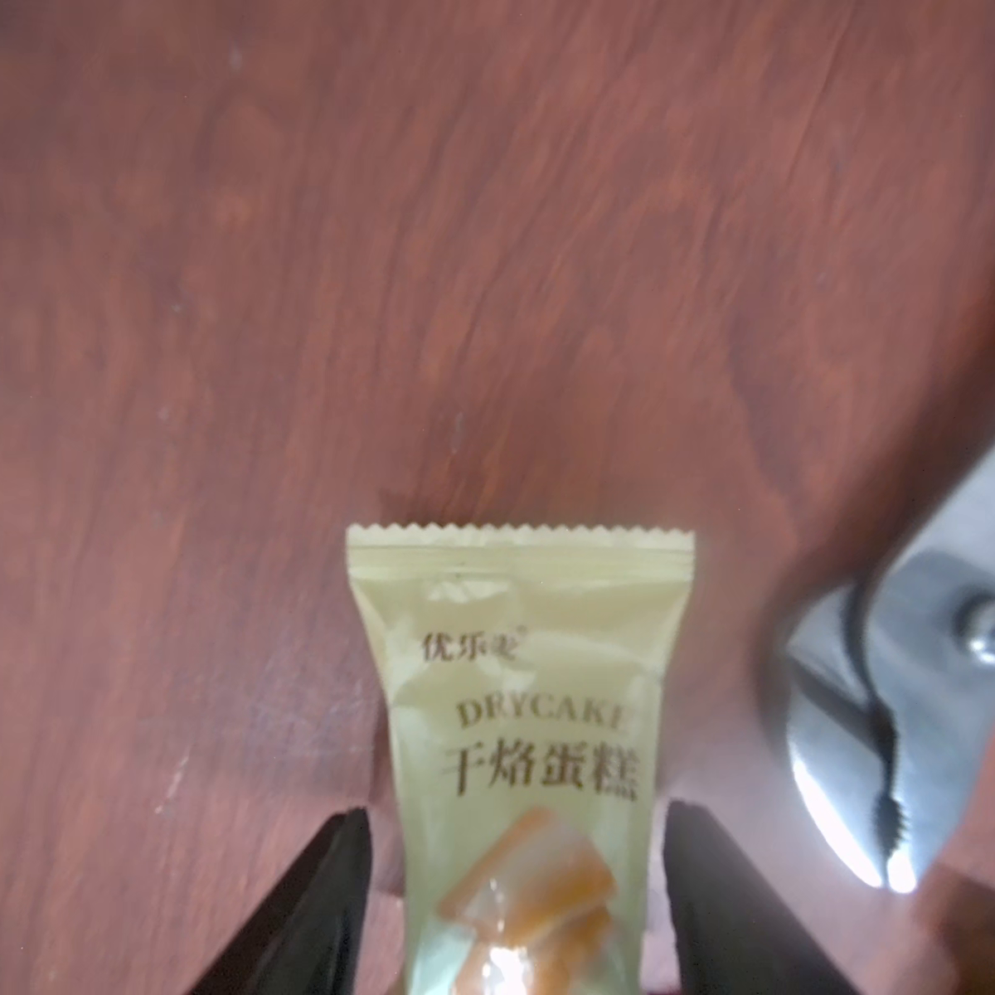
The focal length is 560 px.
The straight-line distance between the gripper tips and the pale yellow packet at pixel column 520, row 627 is 3.5 cm.
